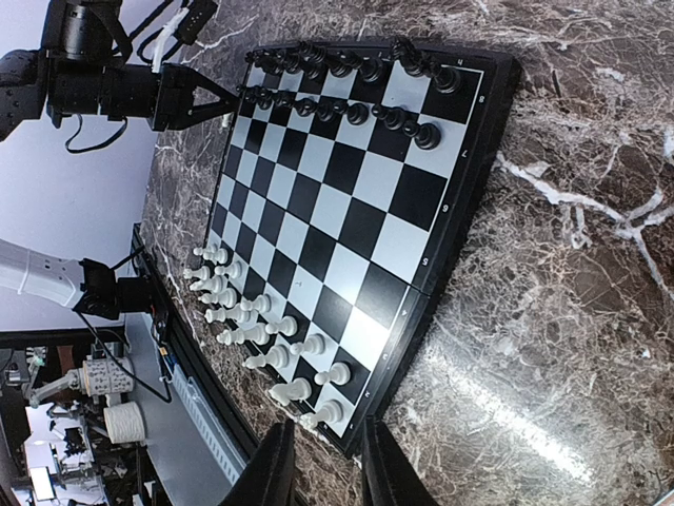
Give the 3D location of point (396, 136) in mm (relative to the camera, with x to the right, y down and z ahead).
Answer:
(42, -71, 210)

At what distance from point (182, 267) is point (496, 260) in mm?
437

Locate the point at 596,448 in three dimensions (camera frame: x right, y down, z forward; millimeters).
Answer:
(139, 100, 132)

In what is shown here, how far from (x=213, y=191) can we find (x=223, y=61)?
18.1cm

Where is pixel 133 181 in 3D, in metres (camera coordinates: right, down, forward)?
(-0.408, -0.151, 0.676)

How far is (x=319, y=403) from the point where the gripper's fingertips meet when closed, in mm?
176

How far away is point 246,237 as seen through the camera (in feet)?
1.082

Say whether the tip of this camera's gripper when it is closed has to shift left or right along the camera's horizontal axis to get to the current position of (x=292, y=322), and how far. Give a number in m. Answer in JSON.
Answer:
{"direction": "left", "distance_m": 0.027}

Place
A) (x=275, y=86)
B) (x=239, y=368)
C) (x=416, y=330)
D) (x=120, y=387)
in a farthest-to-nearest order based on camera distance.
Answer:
(x=120, y=387) → (x=239, y=368) → (x=275, y=86) → (x=416, y=330)

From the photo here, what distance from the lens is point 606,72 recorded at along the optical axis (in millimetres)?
130

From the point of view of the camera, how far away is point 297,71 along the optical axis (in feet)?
0.916

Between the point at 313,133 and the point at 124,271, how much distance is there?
0.695 metres

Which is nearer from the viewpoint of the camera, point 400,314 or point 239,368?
point 400,314

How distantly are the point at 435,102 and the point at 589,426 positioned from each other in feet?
0.645

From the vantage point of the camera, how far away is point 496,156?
180 millimetres

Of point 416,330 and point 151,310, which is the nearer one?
point 416,330

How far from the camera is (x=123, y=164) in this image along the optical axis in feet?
2.114

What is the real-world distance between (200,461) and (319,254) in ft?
1.401

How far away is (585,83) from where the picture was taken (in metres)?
0.140

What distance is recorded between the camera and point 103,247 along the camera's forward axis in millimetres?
704

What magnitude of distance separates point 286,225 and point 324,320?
0.083m

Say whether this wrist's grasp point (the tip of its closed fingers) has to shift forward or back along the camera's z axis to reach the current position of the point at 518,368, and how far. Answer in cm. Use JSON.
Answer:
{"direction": "forward", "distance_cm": 7.6}

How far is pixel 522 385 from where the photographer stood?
0.548 feet

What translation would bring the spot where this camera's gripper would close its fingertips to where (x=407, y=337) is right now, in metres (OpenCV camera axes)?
(0.047, -0.002, 0.114)

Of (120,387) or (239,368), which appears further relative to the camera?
(120,387)

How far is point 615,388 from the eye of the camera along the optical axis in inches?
5.10

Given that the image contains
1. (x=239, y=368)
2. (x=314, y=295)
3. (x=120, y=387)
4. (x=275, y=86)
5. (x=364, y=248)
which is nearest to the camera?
(x=364, y=248)
